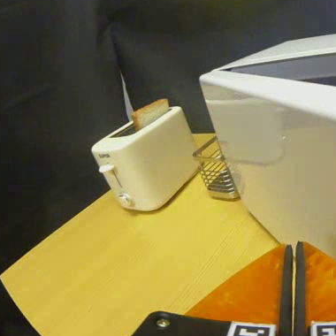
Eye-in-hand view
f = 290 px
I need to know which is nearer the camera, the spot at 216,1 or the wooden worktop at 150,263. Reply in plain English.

In the depth comparison of the spot at 216,1 and the wooden worktop at 150,263, the closer one is the wooden worktop at 150,263.

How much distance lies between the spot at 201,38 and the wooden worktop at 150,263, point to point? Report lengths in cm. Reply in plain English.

The 3D distance between the spot at 201,38 and the wooden worktop at 150,263 comes to 64.6 centimeters.

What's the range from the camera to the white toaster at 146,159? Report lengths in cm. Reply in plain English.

Looking through the camera, the white toaster at 146,159 is about 52.6 centimeters away.

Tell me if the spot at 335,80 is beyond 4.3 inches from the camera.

yes

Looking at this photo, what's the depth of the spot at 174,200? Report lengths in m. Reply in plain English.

The range from the camera to the spot at 174,200 is 0.574 meters.

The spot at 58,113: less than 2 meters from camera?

yes

